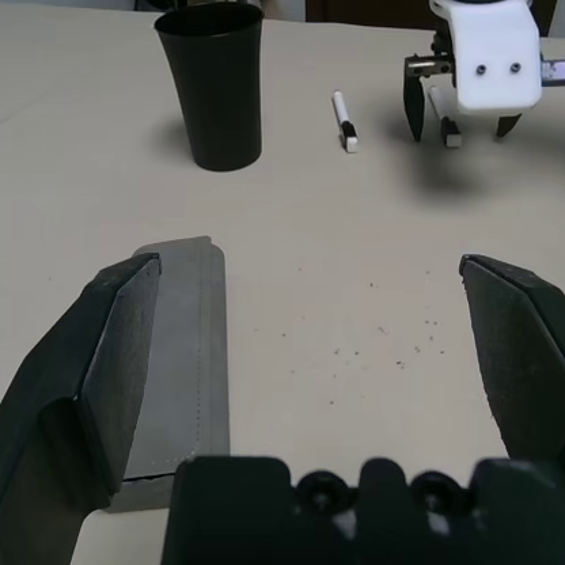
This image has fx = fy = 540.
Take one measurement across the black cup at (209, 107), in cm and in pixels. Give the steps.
True span: about 13.1 cm
Endpoints: (209, 4), (209, 169)
Span in pixels = 169 - 4 = 165 px
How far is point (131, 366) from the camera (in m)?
0.10
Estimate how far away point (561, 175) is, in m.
0.40
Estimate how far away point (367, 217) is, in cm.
38.0
